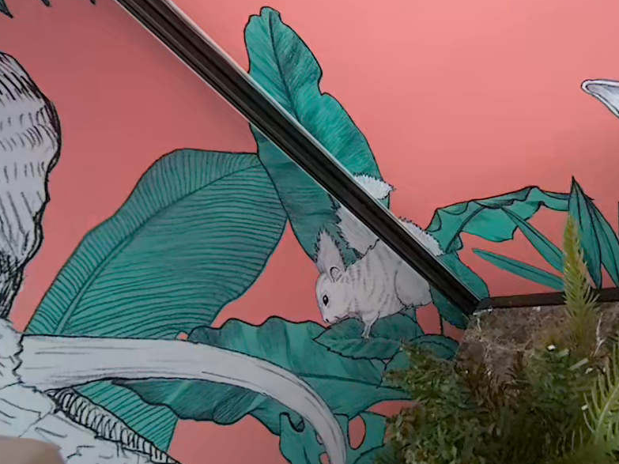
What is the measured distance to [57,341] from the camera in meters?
0.715

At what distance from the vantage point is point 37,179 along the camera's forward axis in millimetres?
726

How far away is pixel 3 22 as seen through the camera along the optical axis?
0.741 meters

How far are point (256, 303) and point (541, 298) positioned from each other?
0.435 metres

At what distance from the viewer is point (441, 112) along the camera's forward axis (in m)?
0.651

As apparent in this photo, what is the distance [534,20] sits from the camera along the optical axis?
478 millimetres

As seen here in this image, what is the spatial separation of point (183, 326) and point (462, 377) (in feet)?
1.838

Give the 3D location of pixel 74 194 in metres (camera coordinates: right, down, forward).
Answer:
(-0.260, -0.040, 0.742)

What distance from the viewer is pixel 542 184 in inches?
24.81

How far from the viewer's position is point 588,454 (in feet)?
0.650

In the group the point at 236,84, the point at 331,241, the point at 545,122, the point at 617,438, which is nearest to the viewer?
the point at 617,438

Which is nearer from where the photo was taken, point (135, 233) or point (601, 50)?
point (601, 50)

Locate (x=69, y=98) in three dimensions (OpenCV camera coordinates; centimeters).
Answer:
(-26.9, -14.8, 75.6)

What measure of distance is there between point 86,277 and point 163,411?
179mm

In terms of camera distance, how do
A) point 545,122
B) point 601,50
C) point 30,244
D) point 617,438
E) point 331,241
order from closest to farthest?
1. point 617,438
2. point 601,50
3. point 545,122
4. point 30,244
5. point 331,241

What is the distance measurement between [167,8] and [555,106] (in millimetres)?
540

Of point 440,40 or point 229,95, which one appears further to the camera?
point 229,95

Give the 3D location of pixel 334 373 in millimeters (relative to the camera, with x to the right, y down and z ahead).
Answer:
(45, 209, 856)

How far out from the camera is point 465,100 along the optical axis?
2.002ft

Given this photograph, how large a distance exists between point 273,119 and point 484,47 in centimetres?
38.7

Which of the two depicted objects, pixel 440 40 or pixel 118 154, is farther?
pixel 118 154

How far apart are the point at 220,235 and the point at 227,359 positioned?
160mm

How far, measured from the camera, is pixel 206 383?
0.775 m
